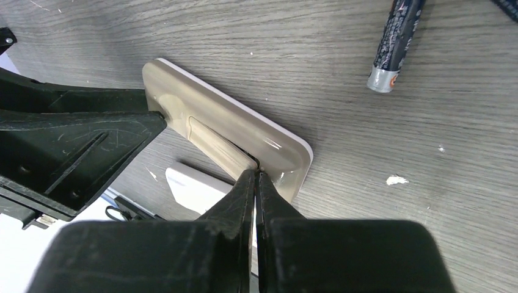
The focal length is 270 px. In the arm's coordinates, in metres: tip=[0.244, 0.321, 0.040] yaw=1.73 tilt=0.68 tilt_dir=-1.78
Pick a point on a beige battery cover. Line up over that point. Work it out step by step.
Beige battery cover: pixel (233, 133)
Going straight down, the gripper lands at: (281, 153)
Error right in the image ≈ -0.020 m
Error up in the image ≈ 0.018 m
Image right, in the arm's axes = (cos(yaw), sin(yaw)) = (cos(1.73), sin(1.73)) = (-0.159, 0.987)
Image up, in the arm's axes = (-sin(yaw), cos(yaw)) = (-0.987, -0.159)
Move = error right * image right + error up * image up = -0.020 * (-0.159, 0.987) + 0.018 * (-0.987, -0.159) = (-0.015, -0.023) m
Target = tip + move = (0.244, 0.321) + (-0.015, -0.023) = (0.229, 0.298) m
Length of the move = sqrt((-0.015)^2 + (-0.023)^2) = 0.027 m
Already lined up (within 0.02 m)? 0.027 >= 0.02, so no
